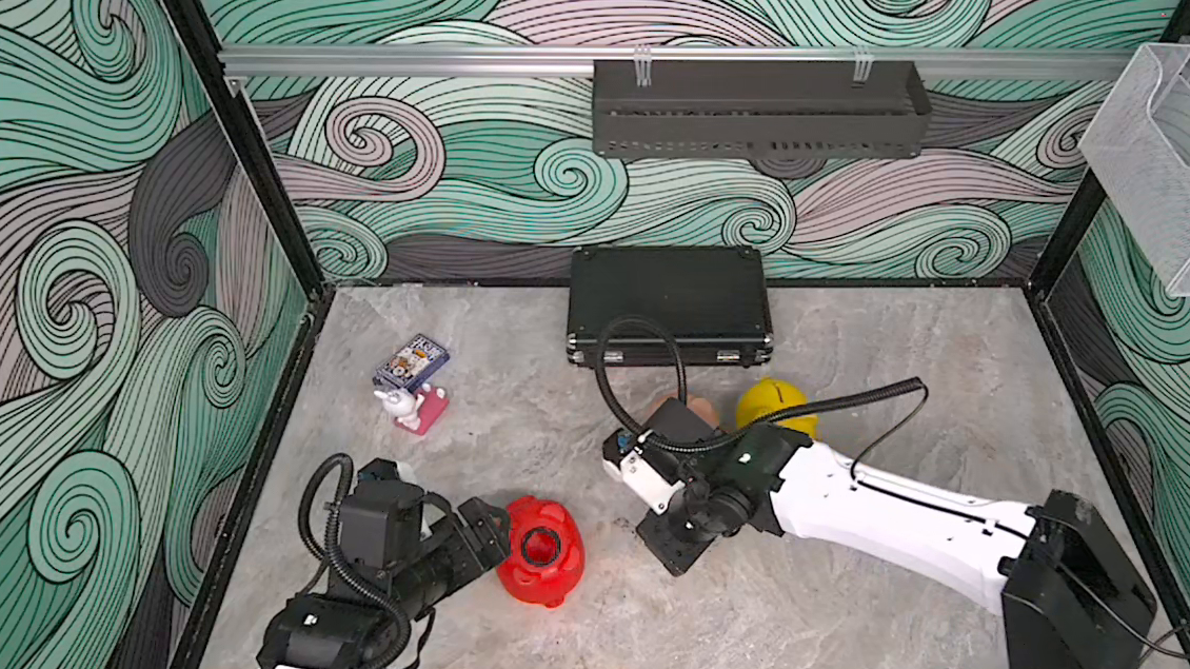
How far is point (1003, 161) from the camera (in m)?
1.117
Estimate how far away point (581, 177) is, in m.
1.144
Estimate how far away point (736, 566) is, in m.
0.935
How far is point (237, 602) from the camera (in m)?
0.902
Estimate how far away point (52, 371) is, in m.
0.737
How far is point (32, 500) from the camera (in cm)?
71.1
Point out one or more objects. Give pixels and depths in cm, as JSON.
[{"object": "clear plastic holder", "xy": [1189, 171], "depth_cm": 80.6}, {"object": "card box", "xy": [420, 357], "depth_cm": 112.2}, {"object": "black case", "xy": [662, 306], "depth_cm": 114.5}]
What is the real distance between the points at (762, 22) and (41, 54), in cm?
76.3
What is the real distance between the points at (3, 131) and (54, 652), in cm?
48.6
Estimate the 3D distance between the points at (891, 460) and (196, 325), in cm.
91.6
